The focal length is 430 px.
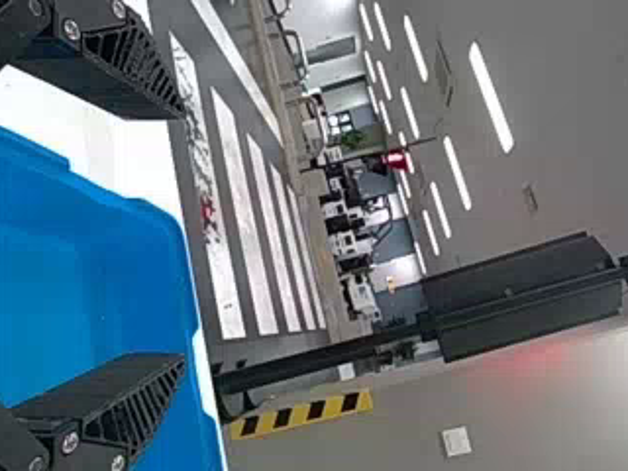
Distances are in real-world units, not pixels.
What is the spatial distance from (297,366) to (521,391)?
1262 millimetres

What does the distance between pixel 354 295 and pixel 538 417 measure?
22.847 ft

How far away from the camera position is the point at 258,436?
233.6cm

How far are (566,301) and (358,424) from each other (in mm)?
1253

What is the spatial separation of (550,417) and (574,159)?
2052 mm

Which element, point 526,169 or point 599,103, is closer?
point 599,103

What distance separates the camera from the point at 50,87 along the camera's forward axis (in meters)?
0.439

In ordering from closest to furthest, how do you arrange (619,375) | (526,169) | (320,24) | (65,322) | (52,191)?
1. (52,191)
2. (65,322)
3. (619,375)
4. (526,169)
5. (320,24)

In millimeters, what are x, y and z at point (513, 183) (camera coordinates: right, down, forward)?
(2190, -572, 4538)

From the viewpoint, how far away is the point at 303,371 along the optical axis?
1.674 meters

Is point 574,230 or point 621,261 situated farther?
point 574,230

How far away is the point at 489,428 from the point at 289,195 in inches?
188.10

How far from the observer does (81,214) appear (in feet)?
1.188

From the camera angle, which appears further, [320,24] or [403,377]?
[320,24]

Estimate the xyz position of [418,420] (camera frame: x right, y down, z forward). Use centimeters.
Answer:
(55.0, 96.8, 218.8)

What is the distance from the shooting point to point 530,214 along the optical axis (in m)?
4.278

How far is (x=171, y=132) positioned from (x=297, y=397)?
1.798 metres

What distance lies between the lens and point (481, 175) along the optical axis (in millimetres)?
5533

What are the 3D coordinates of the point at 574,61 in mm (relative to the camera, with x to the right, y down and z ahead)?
(1826, -1221, 2854)

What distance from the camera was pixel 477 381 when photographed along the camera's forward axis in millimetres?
2168

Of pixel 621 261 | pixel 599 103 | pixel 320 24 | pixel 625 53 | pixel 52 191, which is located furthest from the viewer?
pixel 320 24

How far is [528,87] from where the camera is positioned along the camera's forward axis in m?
3.599

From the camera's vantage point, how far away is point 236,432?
7.737ft
